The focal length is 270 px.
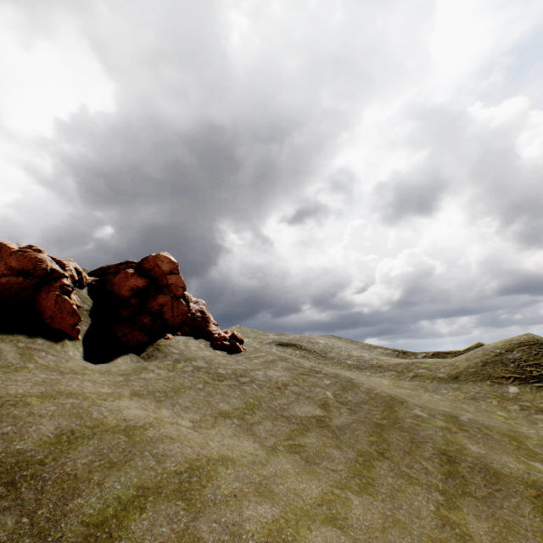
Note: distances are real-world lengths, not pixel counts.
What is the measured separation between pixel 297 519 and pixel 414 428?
431 inches

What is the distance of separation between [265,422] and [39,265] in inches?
650

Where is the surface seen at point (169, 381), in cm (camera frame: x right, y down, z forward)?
(-608, 653, 1614)

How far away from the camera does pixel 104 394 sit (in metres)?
12.3

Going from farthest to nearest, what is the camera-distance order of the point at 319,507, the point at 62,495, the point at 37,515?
the point at 319,507 → the point at 62,495 → the point at 37,515

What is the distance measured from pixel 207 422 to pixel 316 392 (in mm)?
8369

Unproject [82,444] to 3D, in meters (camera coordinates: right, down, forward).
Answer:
(-5.93, 5.42, 8.52)

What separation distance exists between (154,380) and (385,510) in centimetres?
1262

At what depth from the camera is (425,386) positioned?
28.7 m

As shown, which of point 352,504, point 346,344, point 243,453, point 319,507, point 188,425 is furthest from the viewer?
point 346,344

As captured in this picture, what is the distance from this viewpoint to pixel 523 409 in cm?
2247

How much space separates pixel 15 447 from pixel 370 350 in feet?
187

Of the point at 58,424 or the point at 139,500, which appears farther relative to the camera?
the point at 58,424

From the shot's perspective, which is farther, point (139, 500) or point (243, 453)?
point (243, 453)

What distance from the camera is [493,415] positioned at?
67.4 ft

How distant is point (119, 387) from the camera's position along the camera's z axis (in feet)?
45.0

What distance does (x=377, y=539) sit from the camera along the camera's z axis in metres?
7.96

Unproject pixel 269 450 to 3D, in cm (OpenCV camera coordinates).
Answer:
(-9, 773, 1175)

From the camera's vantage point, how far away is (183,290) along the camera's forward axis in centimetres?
2680

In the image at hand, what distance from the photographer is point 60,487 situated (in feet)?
23.2

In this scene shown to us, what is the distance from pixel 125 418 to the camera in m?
10.3

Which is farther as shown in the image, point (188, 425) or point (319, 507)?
point (188, 425)

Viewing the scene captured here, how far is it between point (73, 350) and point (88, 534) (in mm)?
12613
